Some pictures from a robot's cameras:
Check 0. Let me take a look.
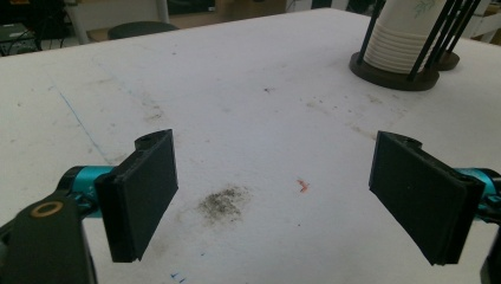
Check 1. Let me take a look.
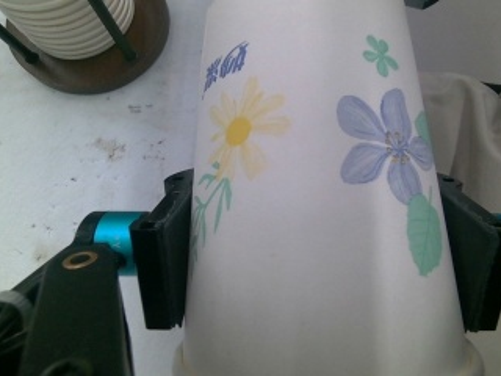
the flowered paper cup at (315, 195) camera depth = 6.7 cm
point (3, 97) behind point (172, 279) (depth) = 16.8 cm
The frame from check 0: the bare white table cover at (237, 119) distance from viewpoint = 23.1 cm
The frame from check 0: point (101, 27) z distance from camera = 171.0 cm
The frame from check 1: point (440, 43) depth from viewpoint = 89.8 cm
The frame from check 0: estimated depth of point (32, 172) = 16.7 cm
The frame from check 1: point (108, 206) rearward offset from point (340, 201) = 15.4 cm
